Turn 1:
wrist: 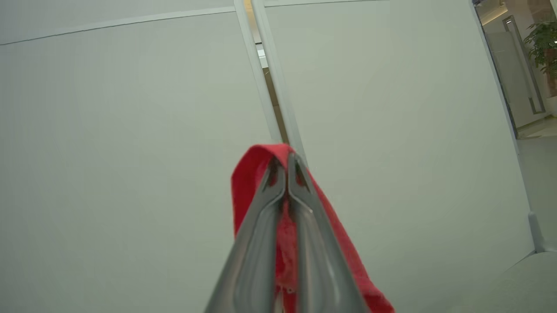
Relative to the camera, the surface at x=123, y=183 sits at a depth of 54.7 centimetres.
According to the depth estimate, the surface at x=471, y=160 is 79.2 centimetres from the camera.
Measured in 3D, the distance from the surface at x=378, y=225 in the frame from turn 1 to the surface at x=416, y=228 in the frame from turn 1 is 15.4 centimetres.
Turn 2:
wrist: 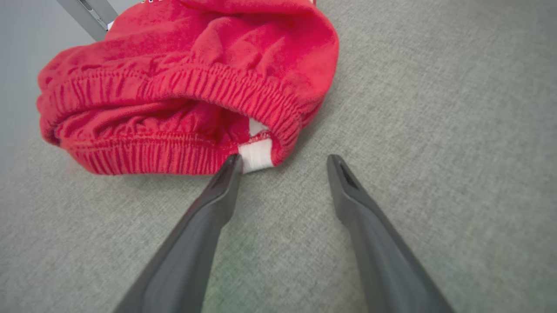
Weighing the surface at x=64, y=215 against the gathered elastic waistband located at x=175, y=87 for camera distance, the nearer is the gathered elastic waistband located at x=175, y=87.
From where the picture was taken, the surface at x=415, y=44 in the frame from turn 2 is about 13.1 centimetres away.
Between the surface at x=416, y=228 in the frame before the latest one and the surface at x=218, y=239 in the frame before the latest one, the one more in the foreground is the surface at x=218, y=239 in the frame before the latest one.
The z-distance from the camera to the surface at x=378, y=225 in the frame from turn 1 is 68.2 centimetres.
